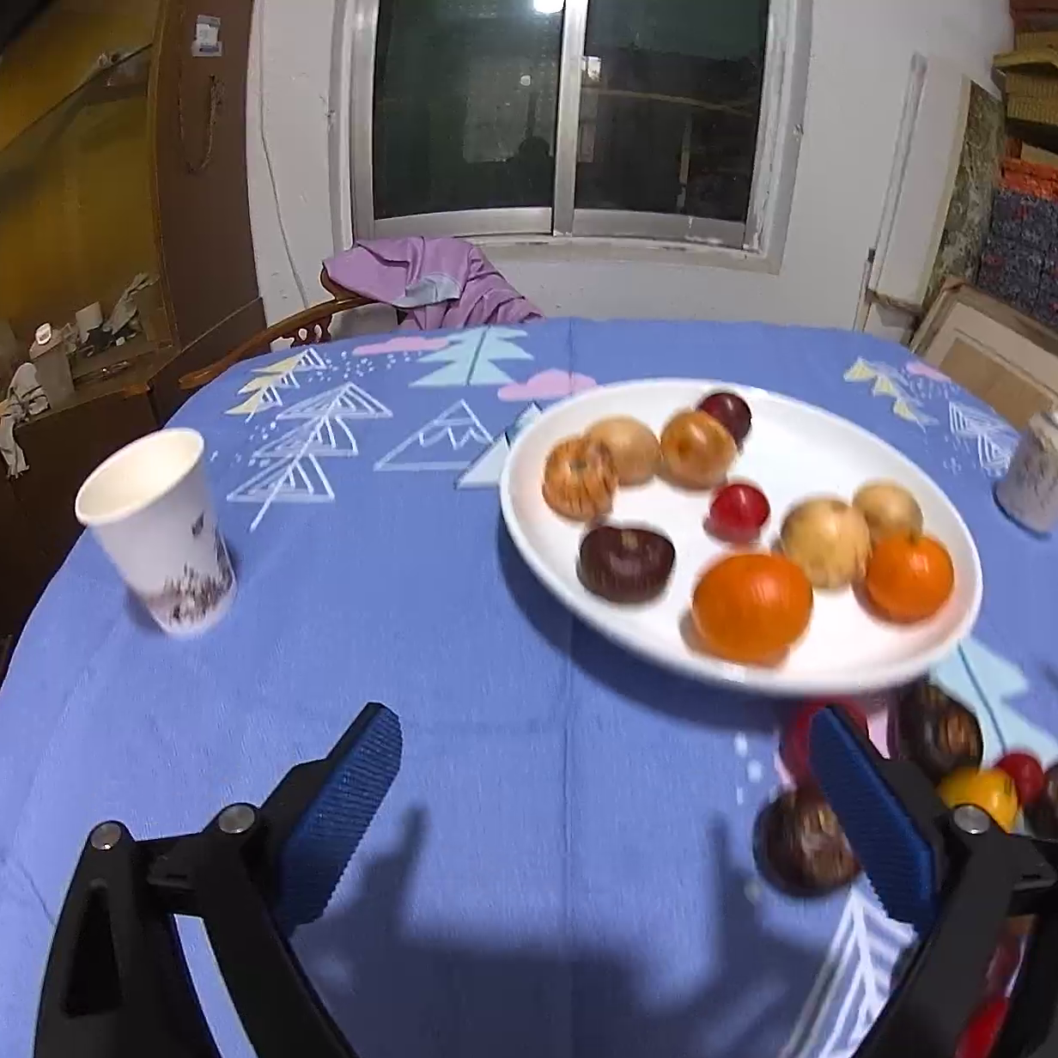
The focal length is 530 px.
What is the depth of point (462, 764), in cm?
17.7
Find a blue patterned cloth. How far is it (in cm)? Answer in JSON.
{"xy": [551, 924], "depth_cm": 13.8}
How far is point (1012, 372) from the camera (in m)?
0.97
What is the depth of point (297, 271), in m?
1.02
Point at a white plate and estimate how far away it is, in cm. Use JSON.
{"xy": [799, 451], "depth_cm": 33.8}
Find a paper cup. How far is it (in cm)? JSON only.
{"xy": [189, 568], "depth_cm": 18.6}
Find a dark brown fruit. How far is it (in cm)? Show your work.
Position in the image: (623, 563)
Endpoints: (579, 560), (671, 569)
Apparent size = sqrt((671 - 579)^2 + (569 - 560)^2) = 92 px
True size ≈ 3.9 cm
Depth = focal length * true size / apparent size = 530 * 3.9 / 92 = 22.5 cm
